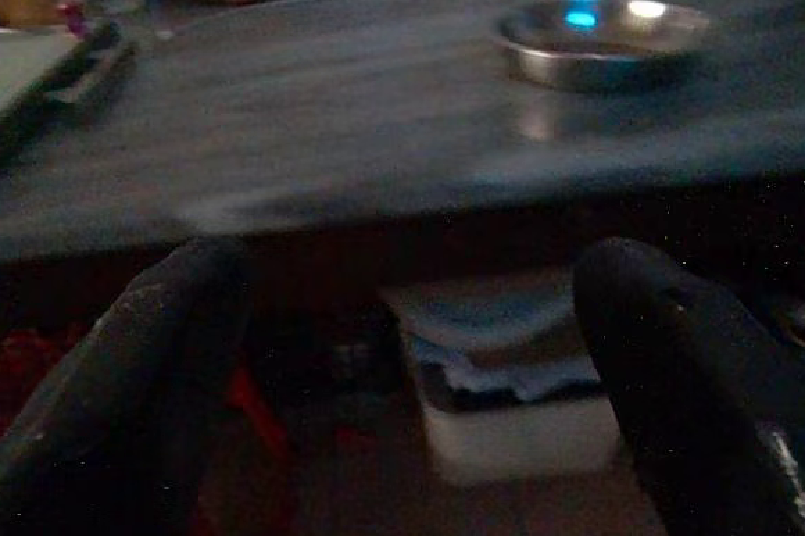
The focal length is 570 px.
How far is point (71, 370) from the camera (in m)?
0.063
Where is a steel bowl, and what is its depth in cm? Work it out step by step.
Pixel: (585, 42)
Edge pixels: (500, 43), (702, 43)
Apparent size = 702 - 500 = 202 px
Real size ≈ 12.7 cm
Distance = focal length × real size / apparent size = 570 × 12.7 / 202 = 35.8 cm
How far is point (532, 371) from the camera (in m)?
0.716
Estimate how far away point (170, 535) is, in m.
0.068
